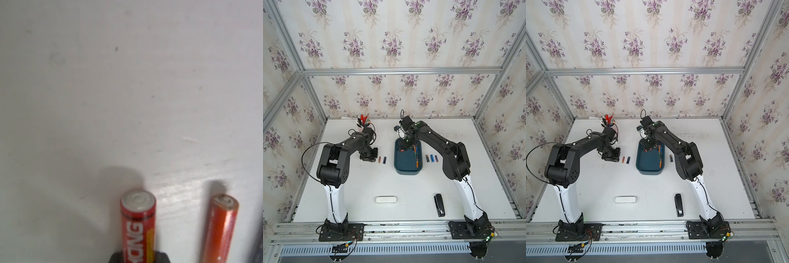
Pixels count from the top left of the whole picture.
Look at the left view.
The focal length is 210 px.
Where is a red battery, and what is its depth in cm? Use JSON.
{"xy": [137, 241], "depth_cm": 7.7}
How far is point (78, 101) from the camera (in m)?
0.067
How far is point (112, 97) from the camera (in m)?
0.068
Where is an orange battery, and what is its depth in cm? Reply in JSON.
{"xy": [218, 238], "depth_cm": 9.0}
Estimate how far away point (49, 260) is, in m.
0.088
